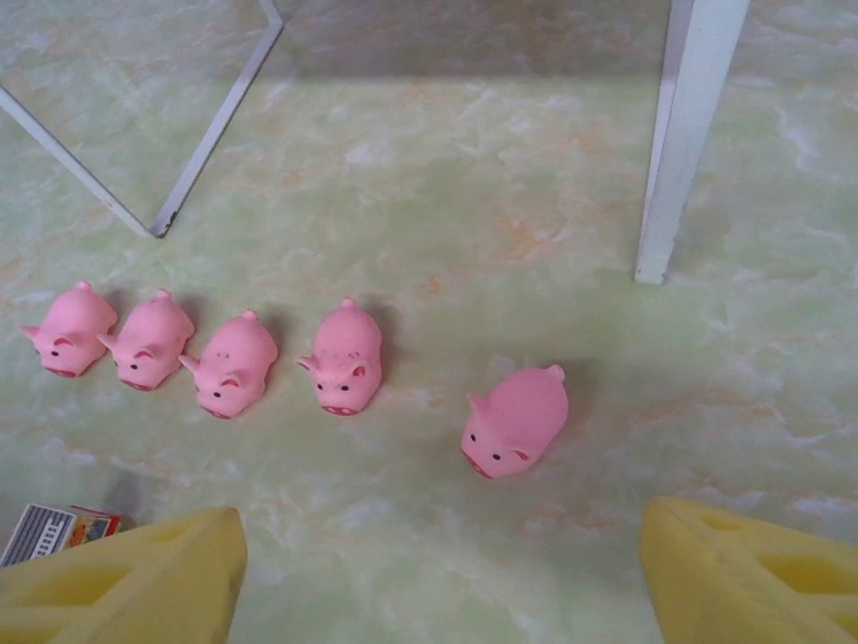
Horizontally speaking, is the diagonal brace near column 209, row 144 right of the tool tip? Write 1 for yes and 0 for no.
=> 0
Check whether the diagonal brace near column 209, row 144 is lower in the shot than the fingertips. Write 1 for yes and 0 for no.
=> 0
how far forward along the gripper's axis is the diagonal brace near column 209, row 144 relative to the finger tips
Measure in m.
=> 0.295 m
